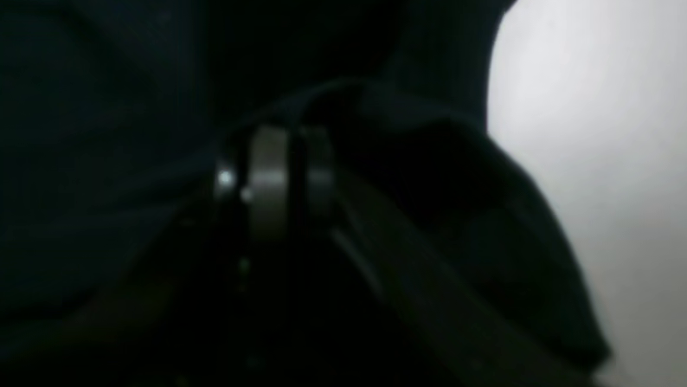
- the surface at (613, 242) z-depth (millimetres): 144
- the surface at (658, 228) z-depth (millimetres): 142
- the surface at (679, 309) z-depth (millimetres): 137
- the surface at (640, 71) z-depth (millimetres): 154
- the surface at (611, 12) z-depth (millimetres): 160
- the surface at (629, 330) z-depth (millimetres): 138
